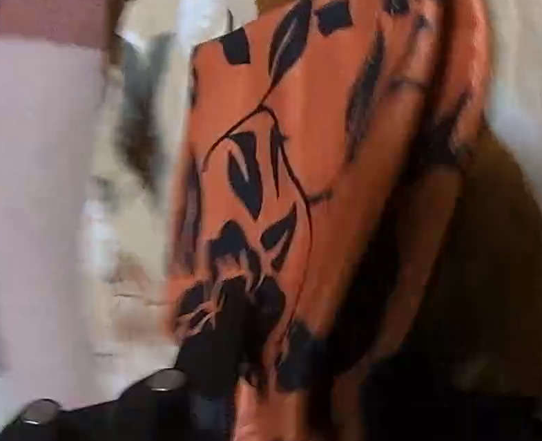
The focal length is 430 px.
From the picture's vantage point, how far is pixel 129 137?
1.133 ft

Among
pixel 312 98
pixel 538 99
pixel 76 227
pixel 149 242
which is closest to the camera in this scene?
pixel 538 99

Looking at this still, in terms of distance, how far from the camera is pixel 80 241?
1.392ft

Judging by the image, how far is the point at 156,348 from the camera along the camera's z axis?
1.143 ft

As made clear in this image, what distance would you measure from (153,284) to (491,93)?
1.010 feet

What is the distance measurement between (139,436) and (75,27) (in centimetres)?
39.7

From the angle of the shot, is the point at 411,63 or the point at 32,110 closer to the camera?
the point at 411,63

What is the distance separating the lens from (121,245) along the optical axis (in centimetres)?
38.5

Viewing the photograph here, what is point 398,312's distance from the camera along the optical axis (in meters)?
0.090

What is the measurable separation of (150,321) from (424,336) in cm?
29.9

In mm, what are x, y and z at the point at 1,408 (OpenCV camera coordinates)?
(-625, 448, 767)

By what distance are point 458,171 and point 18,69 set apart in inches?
17.24

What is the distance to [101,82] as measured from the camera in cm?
36.6

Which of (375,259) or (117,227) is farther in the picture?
(117,227)

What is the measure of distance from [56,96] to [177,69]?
0.602ft

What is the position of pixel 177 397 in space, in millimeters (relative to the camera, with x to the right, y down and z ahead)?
(-18, 35, 76)

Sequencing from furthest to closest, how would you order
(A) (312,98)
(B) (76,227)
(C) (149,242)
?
(B) (76,227), (C) (149,242), (A) (312,98)

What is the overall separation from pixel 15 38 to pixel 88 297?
11.70 inches

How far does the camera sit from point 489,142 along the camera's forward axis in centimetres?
8.6

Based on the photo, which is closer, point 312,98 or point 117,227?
point 312,98

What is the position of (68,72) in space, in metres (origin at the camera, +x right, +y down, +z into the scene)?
(-0.200, -0.140, 0.361)

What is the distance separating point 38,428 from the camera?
66mm

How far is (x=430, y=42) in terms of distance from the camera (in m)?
0.082
